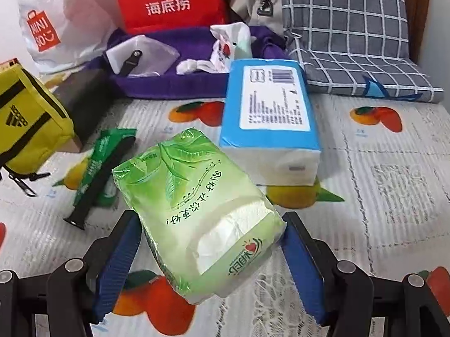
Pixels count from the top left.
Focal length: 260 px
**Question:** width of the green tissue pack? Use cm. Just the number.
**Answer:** 5.3

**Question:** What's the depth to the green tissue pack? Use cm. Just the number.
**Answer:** 10.6

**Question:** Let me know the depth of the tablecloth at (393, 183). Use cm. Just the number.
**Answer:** 22.5

